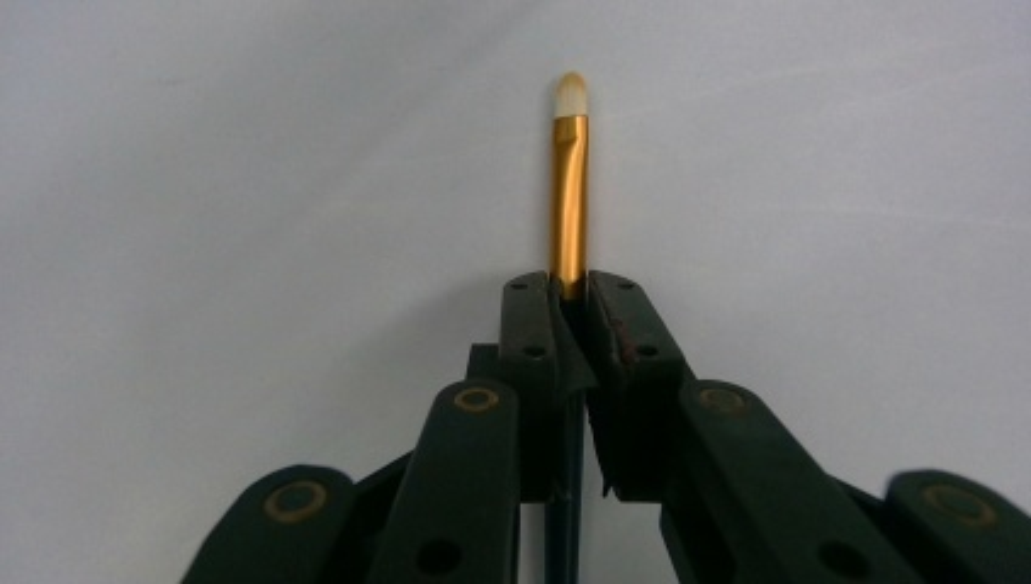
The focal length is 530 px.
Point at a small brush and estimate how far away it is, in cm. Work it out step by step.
Position in the image: (567, 193)
Endpoints: (568, 300), (572, 74)
Size in the image = √((572 - 568)² + (300 - 74)²) = 226 px
Physical size ≈ 4.4 cm
Depth = focal length · physical size / size in the image = 530 · 4.4 / 226 = 10.3 cm
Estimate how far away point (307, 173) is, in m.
0.104
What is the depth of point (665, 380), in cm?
6.9
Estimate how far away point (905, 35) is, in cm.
10.4
